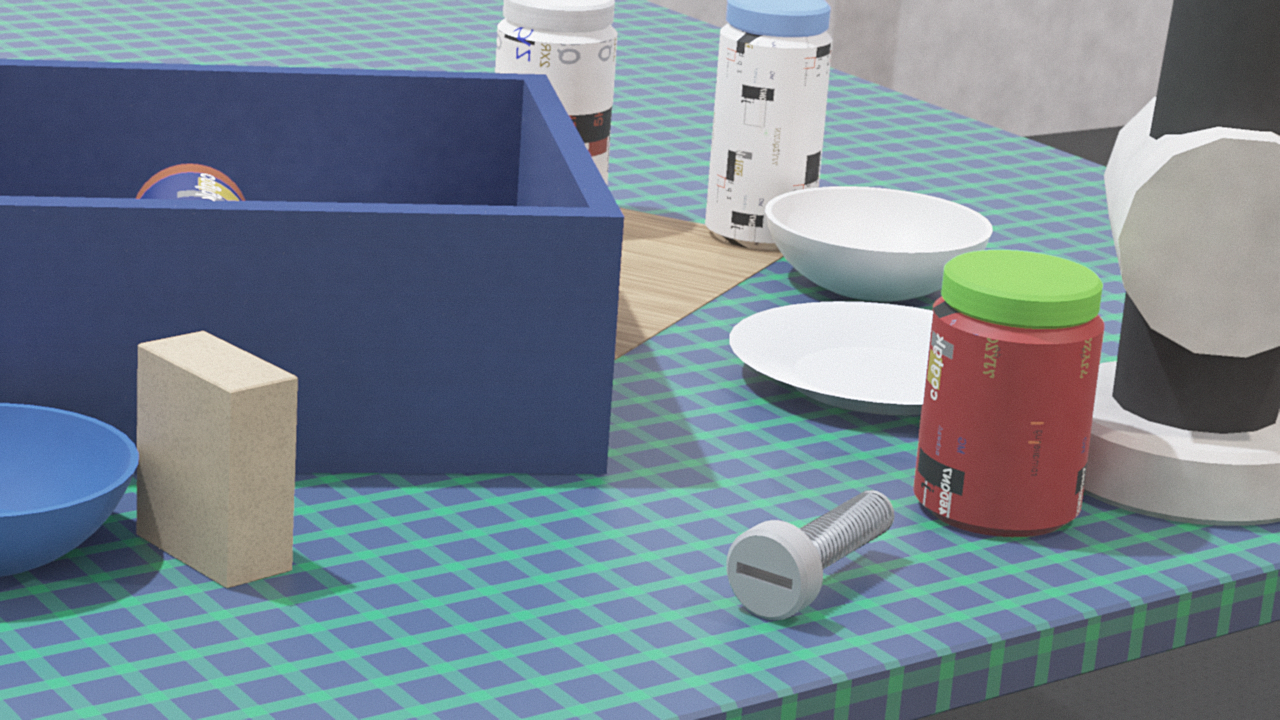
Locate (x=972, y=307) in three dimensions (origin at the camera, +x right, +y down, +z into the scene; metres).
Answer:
(0.141, -0.022, 1.173)

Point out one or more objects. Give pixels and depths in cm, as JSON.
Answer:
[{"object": "jar", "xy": [1009, 393], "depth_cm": 117.3}, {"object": "bowl", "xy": [875, 230], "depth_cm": 157.5}]

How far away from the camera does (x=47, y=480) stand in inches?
45.18

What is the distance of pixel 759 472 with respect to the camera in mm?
1253

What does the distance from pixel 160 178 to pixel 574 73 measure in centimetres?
29.8

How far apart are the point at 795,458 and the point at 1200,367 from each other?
188 millimetres

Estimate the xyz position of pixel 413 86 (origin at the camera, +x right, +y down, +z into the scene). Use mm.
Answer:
(-116, -140, 1415)

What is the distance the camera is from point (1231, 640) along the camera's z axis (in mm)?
2774

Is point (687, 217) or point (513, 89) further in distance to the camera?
point (687, 217)

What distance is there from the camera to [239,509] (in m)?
1.086

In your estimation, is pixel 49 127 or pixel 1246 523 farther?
pixel 49 127

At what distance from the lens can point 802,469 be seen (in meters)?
1.261

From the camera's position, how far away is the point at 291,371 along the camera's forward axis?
47.07 inches

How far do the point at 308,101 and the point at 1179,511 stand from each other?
1.609ft

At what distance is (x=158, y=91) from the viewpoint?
1.395 m

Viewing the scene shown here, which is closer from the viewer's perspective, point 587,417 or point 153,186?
point 587,417

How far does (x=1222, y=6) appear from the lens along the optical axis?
118.6cm

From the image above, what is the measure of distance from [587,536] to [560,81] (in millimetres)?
431
